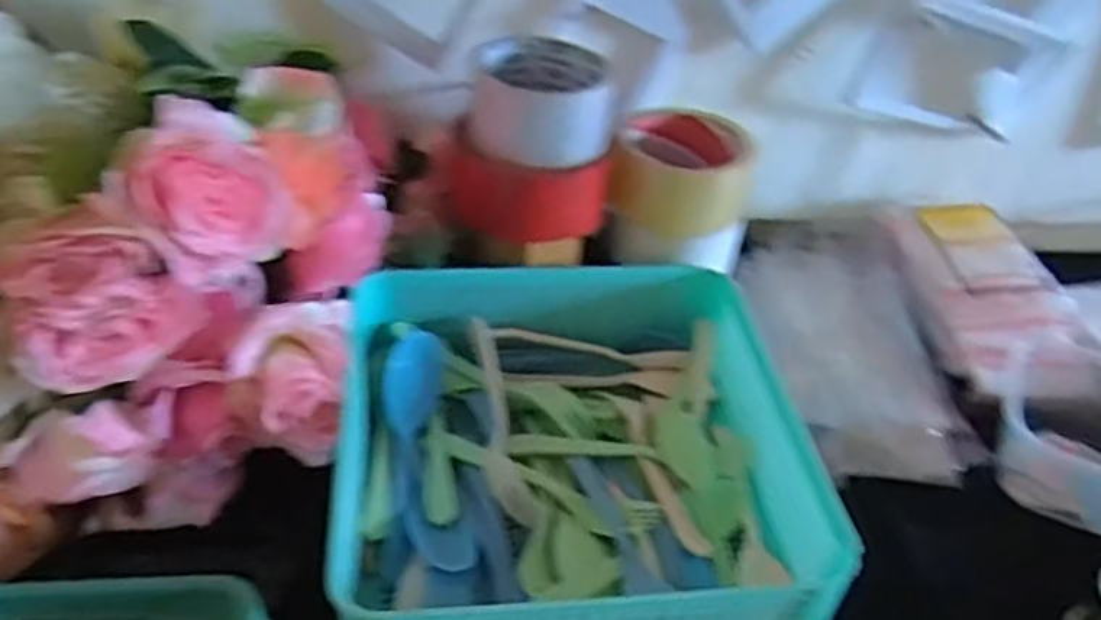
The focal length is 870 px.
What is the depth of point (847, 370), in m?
0.620
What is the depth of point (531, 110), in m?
0.536
